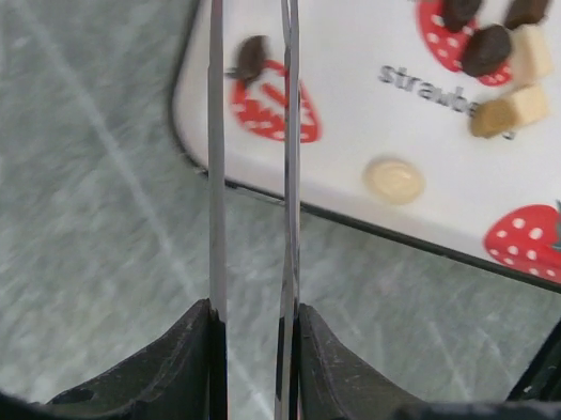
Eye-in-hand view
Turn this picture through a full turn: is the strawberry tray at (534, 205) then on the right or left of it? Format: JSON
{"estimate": "right"}

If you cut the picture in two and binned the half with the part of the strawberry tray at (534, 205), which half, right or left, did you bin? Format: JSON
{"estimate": "right"}

